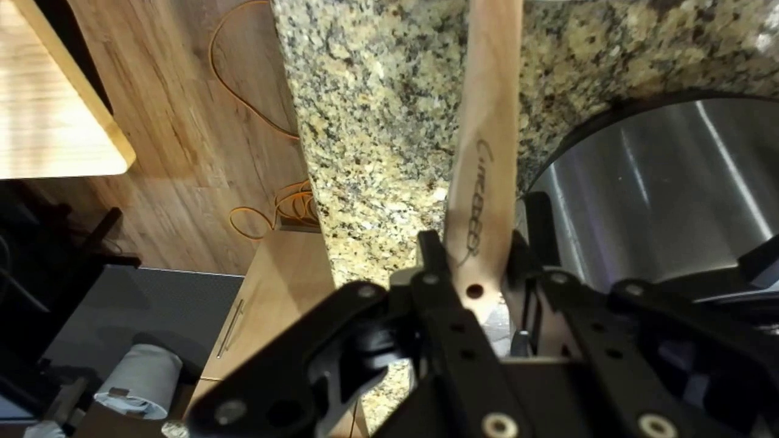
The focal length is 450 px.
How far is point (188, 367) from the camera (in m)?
3.10
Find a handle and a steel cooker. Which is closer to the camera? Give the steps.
Handle: at (490, 121), depth ≈ 14.6 cm
Steel cooker: at (663, 194), depth ≈ 25.6 cm
Depths: 14.6 < 25.6
Closer to the camera: handle
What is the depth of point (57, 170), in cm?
43.9
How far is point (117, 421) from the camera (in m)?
3.08
